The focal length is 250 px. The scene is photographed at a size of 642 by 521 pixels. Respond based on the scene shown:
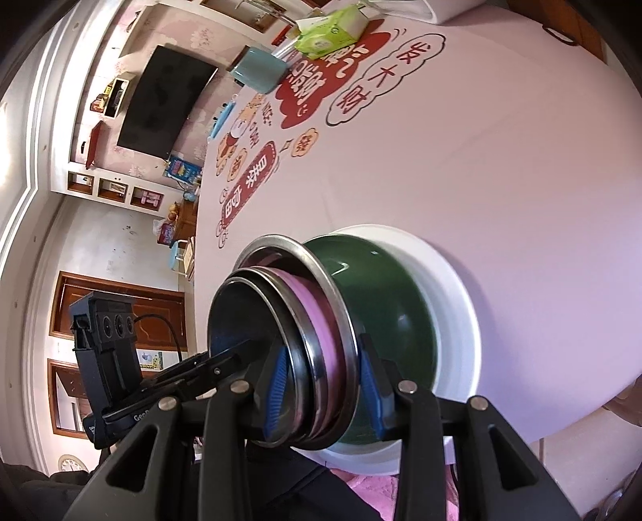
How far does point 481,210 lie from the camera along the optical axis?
0.513 feet

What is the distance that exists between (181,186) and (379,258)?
2865 mm

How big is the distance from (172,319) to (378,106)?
12.289 ft

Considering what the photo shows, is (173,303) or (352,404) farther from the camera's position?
(173,303)

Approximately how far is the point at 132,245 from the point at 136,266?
0.385m

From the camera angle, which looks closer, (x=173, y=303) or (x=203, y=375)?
(x=203, y=375)

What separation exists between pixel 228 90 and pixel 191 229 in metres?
1.477

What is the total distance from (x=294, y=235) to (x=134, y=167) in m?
2.773

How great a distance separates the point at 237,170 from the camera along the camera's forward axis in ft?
1.713

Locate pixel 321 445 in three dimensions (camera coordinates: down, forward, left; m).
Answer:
(0.095, 0.114, 0.000)

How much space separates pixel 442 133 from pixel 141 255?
411.7 centimetres

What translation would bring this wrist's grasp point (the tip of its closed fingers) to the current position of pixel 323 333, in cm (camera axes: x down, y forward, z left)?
(-1.1, -2.0, 0.0)

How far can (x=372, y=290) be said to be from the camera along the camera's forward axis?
15.7cm

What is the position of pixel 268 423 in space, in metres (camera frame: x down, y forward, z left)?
(0.047, 0.067, 0.017)

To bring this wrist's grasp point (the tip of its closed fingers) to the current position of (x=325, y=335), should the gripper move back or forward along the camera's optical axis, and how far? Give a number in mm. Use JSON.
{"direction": "back", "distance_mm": 21}

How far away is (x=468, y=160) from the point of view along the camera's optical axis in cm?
16.6

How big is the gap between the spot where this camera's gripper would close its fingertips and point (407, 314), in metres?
0.057

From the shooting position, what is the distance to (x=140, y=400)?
4.53 inches

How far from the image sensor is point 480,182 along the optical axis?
0.517ft

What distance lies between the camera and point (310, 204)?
0.303m

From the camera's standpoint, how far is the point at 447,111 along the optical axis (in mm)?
181

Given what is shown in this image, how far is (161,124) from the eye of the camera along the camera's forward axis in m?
1.611

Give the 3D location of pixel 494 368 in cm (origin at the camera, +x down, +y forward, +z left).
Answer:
(6.5, 13.2, -12.1)

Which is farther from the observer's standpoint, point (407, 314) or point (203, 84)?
point (203, 84)

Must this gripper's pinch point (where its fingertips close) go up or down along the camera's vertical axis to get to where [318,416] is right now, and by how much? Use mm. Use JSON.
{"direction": "down", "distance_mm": 31}

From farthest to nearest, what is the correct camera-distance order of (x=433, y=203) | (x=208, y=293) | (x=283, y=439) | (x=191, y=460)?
1. (x=208, y=293)
2. (x=433, y=203)
3. (x=283, y=439)
4. (x=191, y=460)

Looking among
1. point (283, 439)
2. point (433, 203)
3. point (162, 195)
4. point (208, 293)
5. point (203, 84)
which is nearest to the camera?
point (283, 439)
